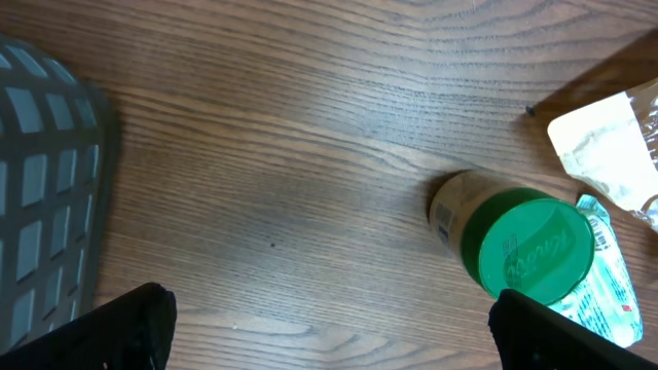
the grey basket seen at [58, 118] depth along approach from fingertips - 9 centimeters
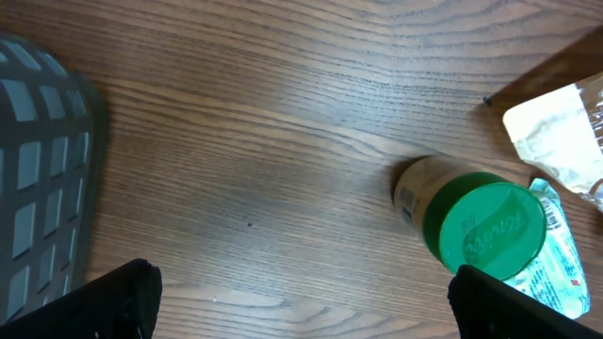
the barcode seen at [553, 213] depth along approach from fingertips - 13 centimeters
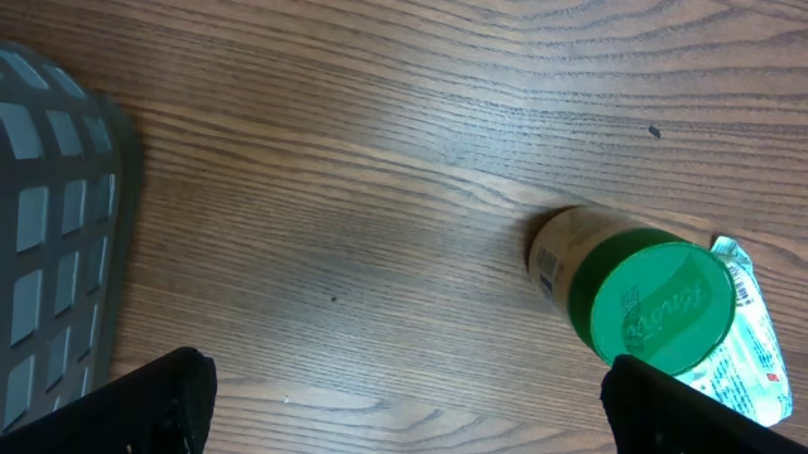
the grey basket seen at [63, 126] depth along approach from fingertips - 9 centimeters
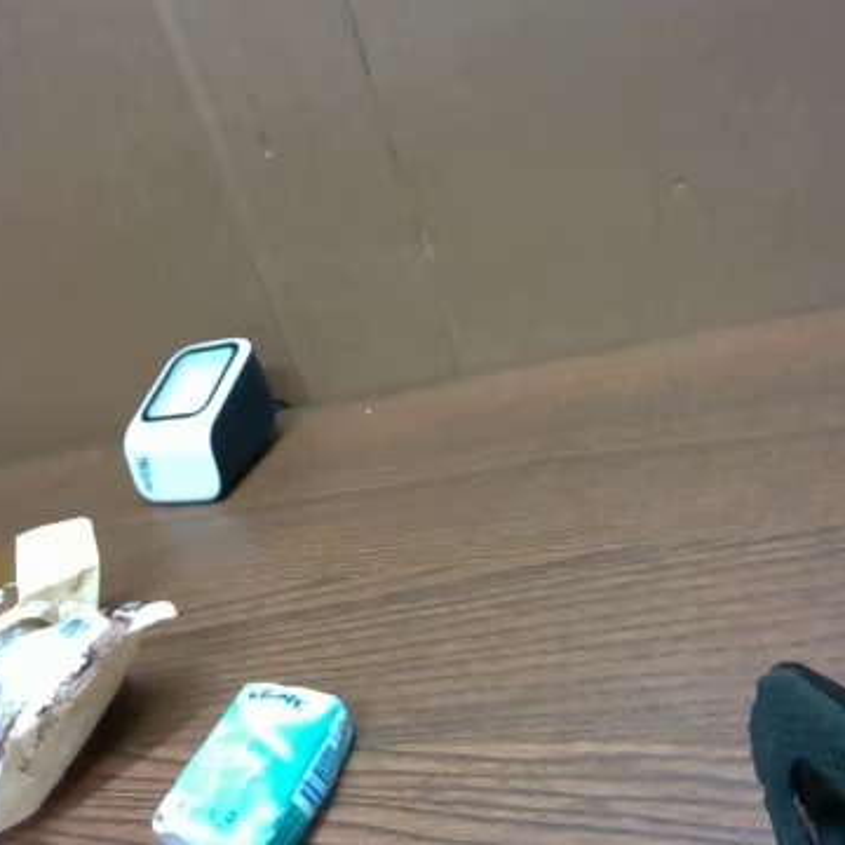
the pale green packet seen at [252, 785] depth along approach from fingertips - 14 centimeters
